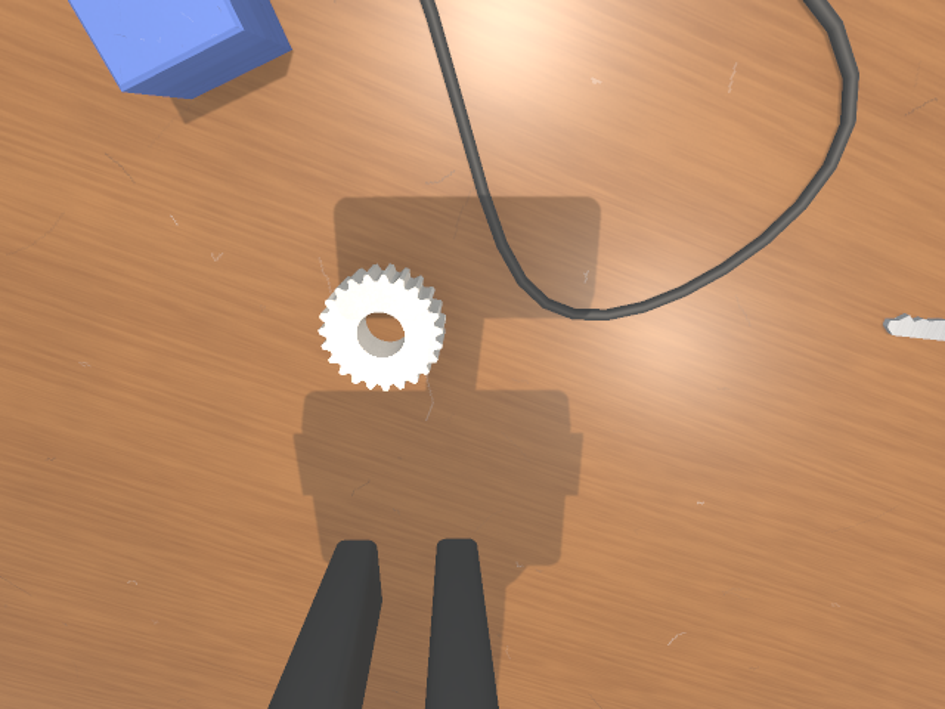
For the arm to point straight at the gear, its up/down shift in the gripper's own frame is 1 mm up.
In gripper coordinates, the offset from the fingertips to pixel (210, 135) is 68 mm left, 66 mm up and 107 mm forward.
The gap from the gripper tips to pixel (115, 532) is around 200 mm.
The distance from the fingertips to pixel (818, 430) is 175 mm.
Lining my fingers up with the gear takes a sideways move of 22 mm left.
Counting only the direction the gripper points, the gear is ahead of the jaw tips by 96 mm.
